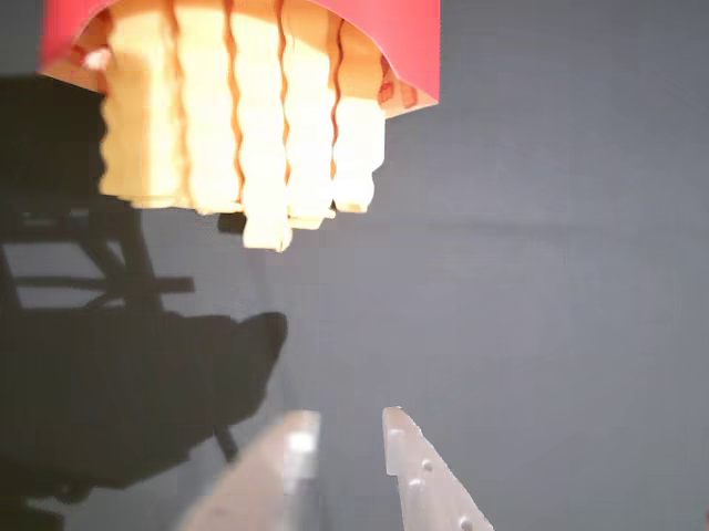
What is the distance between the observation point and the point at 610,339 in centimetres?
18.5

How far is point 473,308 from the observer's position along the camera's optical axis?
7.07 inches

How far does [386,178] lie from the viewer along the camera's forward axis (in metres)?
0.17

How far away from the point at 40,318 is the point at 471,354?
0.465 feet

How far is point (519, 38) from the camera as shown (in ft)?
0.56

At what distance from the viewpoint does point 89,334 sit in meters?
0.17

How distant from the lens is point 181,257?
17.0cm

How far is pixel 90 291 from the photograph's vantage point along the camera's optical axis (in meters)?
0.17

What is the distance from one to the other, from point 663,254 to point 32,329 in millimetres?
212

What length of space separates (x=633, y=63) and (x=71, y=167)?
7.25 inches

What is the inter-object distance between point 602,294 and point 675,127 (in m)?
0.06

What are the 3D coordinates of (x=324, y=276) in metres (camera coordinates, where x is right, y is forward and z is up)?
(-0.021, 0.175, -0.004)

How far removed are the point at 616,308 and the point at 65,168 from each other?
182 millimetres

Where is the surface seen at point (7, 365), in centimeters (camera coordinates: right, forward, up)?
(-13.8, 16.8, -3.7)

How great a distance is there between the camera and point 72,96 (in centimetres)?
16.0

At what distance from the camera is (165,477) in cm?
17.7

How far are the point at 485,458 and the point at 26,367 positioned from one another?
0.16m

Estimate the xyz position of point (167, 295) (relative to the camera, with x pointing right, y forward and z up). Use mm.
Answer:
(-69, 171, -10)
